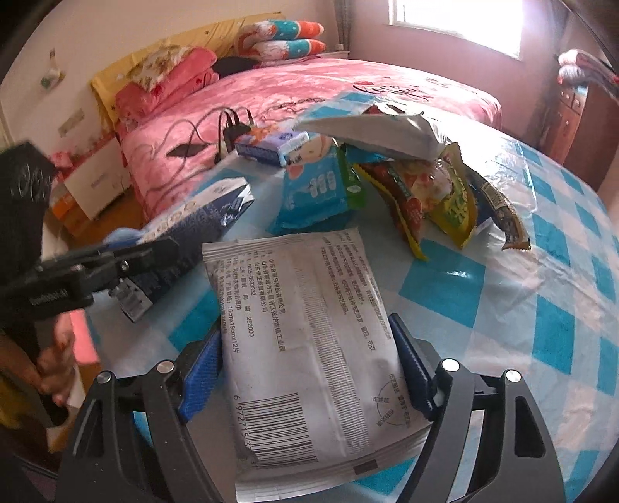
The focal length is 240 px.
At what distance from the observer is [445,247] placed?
0.530 feet

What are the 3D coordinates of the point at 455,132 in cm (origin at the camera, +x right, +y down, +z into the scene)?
(22.4, -19.3, 28.4)

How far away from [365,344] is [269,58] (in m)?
2.072

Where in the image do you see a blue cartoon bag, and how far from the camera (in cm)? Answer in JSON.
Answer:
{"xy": [313, 186], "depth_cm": 17.0}

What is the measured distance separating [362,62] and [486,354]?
194.0cm

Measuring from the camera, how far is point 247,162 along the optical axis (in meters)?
0.259

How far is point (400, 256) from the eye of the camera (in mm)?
161

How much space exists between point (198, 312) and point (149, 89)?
156.9cm

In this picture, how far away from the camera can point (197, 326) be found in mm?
143

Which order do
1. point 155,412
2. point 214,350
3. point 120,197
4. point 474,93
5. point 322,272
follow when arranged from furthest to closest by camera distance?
1. point 120,197
2. point 474,93
3. point 322,272
4. point 214,350
5. point 155,412

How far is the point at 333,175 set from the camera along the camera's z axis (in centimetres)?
16.4

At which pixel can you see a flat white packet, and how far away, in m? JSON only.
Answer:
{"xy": [306, 310], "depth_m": 0.101}

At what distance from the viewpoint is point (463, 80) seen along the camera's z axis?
1497 mm

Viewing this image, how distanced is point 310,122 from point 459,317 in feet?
0.517

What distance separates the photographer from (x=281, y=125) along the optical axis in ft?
1.032

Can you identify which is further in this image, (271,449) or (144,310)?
(144,310)

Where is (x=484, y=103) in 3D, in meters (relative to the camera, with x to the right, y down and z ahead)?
(0.827, -0.732, 0.733)

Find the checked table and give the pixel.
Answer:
(542, 271)

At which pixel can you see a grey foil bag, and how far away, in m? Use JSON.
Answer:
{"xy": [379, 132], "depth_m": 0.119}

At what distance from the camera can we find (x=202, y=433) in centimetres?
10.0
